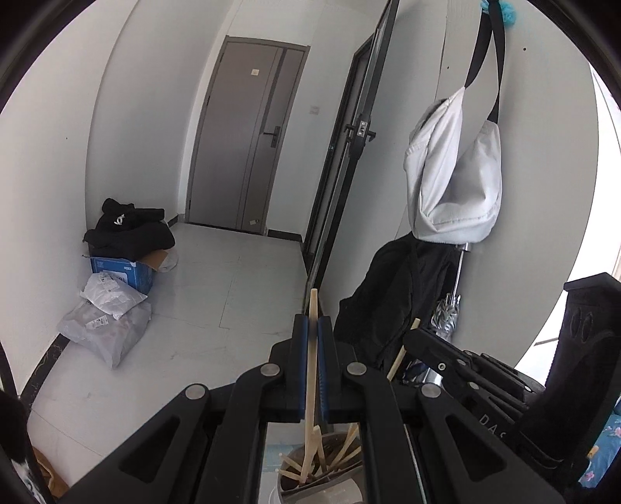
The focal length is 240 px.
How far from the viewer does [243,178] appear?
211.1cm

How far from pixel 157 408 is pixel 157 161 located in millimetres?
1606

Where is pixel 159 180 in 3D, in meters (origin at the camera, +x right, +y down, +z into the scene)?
(-1.173, -0.663, 1.510)

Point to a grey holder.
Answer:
(334,491)

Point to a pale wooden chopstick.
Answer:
(311,372)

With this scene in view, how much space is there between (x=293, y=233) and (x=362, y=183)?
150.2cm

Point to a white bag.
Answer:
[454,175]

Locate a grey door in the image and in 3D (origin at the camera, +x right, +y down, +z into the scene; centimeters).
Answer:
(248,136), at (-56.4, -119.1, 193.3)

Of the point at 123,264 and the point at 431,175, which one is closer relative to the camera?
the point at 431,175

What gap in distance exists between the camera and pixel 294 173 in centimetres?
214.7

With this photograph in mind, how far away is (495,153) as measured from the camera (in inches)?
11.64

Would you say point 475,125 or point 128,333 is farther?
point 128,333

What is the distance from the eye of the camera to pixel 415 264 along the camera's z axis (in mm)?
404

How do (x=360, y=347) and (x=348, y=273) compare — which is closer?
(x=360, y=347)

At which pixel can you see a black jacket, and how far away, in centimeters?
(388, 302), 41.2 centimeters

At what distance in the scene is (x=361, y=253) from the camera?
3.037 ft

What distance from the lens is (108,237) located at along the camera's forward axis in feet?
2.47

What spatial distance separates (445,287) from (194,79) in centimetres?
230.7

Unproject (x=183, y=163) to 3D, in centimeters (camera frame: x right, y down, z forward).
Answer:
(-119.9, -96.4, 188.2)

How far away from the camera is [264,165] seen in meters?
2.08

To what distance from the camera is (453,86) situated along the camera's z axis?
0.43 m

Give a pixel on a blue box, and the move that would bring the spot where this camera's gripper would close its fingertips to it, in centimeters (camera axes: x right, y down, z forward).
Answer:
(124, 273), offset (-87.8, 0.7, 75.6)

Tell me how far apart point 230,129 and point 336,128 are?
3.192ft
